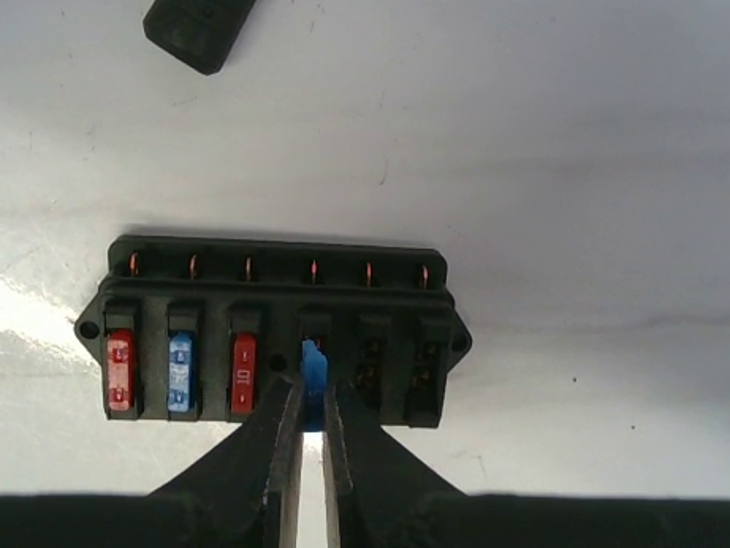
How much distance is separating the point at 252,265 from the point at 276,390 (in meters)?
0.051

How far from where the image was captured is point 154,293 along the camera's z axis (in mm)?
157

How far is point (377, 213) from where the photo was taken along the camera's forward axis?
0.181m

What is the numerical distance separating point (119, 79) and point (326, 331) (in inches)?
3.38

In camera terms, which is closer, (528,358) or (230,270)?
(230,270)

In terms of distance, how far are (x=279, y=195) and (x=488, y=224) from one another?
0.062m

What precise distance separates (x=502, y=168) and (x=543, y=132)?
0.015 meters

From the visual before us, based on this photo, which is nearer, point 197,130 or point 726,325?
point 197,130

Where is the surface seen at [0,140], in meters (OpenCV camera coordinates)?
(-0.098, -0.036, 0.162)

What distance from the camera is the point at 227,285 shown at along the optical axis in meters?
0.163

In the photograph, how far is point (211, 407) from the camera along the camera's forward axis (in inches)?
6.59

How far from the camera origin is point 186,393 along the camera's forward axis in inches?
6.30

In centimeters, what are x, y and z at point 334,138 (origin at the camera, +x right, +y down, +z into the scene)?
(-0.8, -3.7, 17.4)

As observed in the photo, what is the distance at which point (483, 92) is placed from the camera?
0.176 m

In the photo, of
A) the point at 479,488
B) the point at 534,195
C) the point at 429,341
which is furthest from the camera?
the point at 479,488

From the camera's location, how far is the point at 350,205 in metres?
0.180

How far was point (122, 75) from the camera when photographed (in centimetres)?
16.3

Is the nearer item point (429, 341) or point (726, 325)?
point (429, 341)

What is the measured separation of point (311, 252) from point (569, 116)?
8.2 centimetres

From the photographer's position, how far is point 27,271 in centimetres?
17.2

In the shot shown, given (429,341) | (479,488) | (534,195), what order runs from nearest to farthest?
(429,341)
(534,195)
(479,488)

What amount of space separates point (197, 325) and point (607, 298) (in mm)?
125

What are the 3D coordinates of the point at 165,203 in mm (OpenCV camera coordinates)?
(-56, -20, 173)
